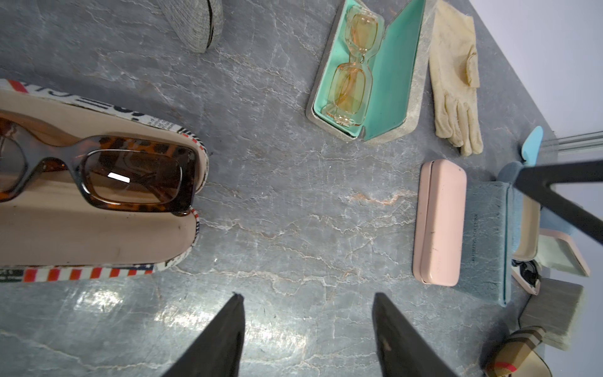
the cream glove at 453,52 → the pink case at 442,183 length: 24.6 centimetres
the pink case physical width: 6.9 centimetres
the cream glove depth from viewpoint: 37.6 centimetres
